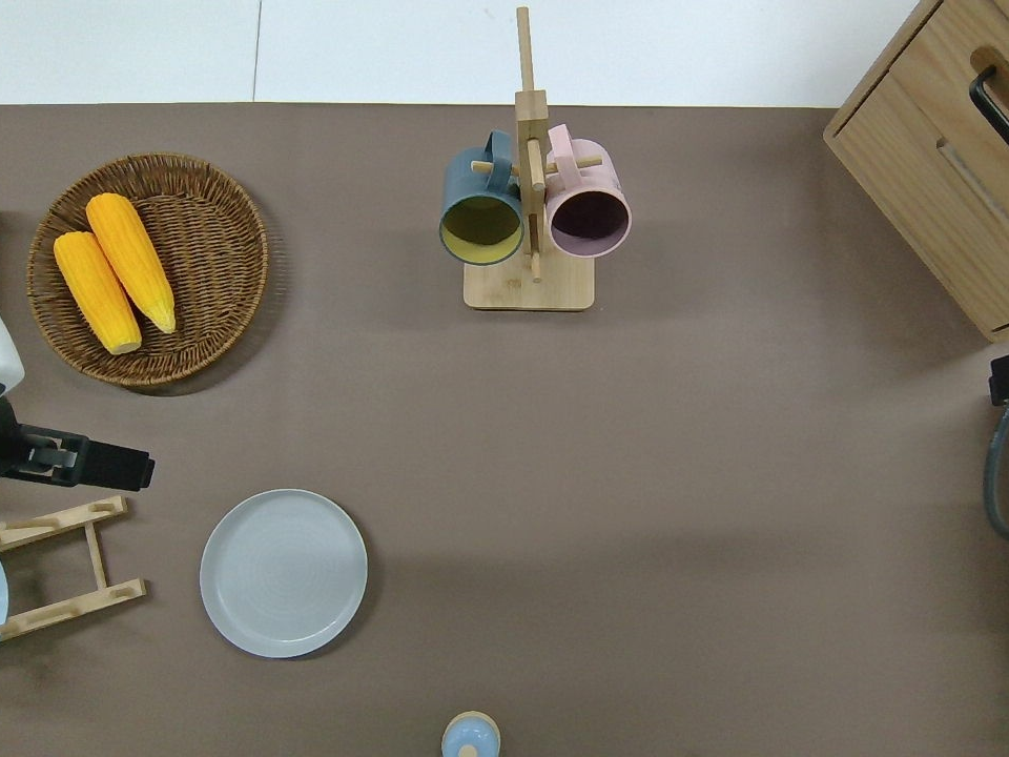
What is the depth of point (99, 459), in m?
0.44
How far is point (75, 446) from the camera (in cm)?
42.6
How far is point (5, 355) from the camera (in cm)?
35.1
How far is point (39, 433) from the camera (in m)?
0.45
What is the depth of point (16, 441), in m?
0.41
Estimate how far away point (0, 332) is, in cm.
35.6
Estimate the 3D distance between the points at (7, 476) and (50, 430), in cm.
3.4
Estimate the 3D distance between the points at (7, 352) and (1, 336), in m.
0.009
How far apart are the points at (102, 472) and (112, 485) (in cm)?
1.1
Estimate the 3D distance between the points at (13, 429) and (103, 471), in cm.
5.3
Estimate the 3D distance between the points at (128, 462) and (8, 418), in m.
0.07
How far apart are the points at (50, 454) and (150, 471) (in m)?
0.09
